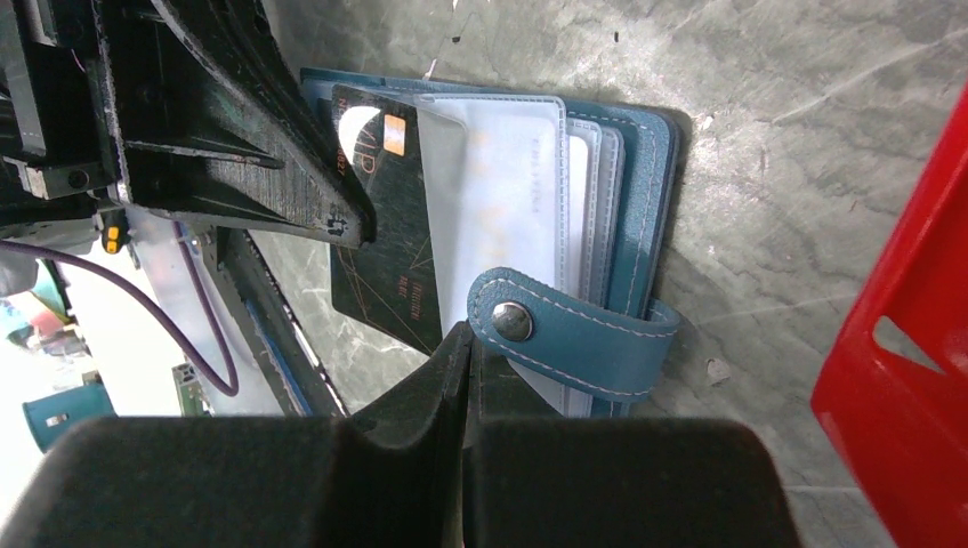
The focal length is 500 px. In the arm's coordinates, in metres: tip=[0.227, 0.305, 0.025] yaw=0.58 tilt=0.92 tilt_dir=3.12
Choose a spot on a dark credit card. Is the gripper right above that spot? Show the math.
Dark credit card: pixel (385, 284)
Where the gripper would land: (508, 318)
Error right in the image ≈ -0.049 m
Error up in the image ≈ 0.000 m
Image right, in the arm's axes = (cos(yaw), sin(yaw)) = (cos(0.58), sin(0.58)) = (0.836, 0.548)
Image up, in the arm's axes = (-sin(yaw), cos(yaw)) = (-0.548, 0.836)
Move = error right · image right + error up · image up = -0.049 · (0.836, 0.548) + 0.000 · (-0.548, 0.836) = (-0.041, -0.027) m
Target = tip + move = (0.227, 0.305) + (-0.041, -0.027) = (0.186, 0.278) m
Length of the move = √((-0.041)² + (-0.027)²) = 0.049 m
Lined up (within 0.02 m)? 0.049 ≥ 0.02, so no
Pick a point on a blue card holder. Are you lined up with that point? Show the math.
Blue card holder: pixel (596, 347)
Where the gripper would land: (508, 318)
Error right in the image ≈ 0.049 m
Error up in the image ≈ 0.020 m, after correcting for the viewing angle (in raw pixels, the point is below the landing spot)
Image right, in the arm's axes = (cos(yaw), sin(yaw)) = (cos(0.58), sin(0.58)) = (0.836, 0.548)
Image up, in the arm's axes = (-sin(yaw), cos(yaw)) = (-0.548, 0.836)
Move = error right · image right + error up · image up = 0.049 · (0.836, 0.548) + 0.020 · (-0.548, 0.836) = (0.030, 0.044) m
Target = tip + move = (0.227, 0.305) + (0.030, 0.044) = (0.257, 0.349) m
Length of the move = √(0.030² + 0.044²) = 0.053 m
Lined up (within 0.02 m)? 0.053 ≥ 0.02, so no
